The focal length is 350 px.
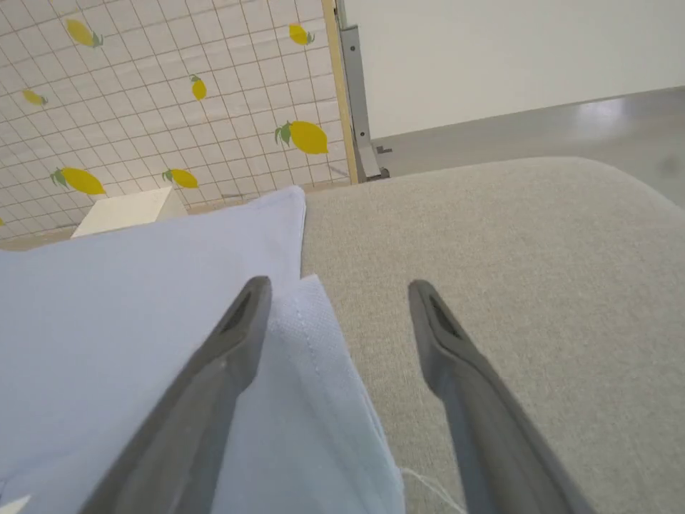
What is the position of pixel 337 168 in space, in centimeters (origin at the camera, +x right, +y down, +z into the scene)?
(-1.3, -22.5, 89.0)

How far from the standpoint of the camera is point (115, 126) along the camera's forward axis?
76.9cm

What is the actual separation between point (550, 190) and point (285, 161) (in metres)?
0.645

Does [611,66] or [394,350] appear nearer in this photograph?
[394,350]

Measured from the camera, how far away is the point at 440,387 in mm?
85

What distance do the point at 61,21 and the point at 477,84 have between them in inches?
37.84

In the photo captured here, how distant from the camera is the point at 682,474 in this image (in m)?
0.179

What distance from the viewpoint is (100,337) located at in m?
0.274

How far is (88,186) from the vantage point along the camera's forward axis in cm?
87.0

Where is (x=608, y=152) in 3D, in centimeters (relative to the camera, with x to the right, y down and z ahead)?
(72.9, -28.7, 97.4)

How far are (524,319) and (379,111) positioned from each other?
2.846 ft

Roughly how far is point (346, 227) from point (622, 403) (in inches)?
9.20

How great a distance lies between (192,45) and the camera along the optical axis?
67.2 cm

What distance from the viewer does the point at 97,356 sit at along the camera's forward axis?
0.261m

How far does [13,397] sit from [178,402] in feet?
0.942

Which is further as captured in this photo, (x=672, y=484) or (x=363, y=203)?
(x=363, y=203)

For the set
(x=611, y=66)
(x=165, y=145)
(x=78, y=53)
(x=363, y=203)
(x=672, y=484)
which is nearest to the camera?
(x=672, y=484)

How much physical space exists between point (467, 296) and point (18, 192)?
1.134 meters

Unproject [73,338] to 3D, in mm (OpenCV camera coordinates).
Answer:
(-222, 67, 277)

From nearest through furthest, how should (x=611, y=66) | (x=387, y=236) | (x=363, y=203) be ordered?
(x=387, y=236)
(x=363, y=203)
(x=611, y=66)

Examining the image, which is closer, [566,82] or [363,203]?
[363,203]

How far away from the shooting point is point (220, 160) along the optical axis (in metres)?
0.850

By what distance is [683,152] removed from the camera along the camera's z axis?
92.1cm
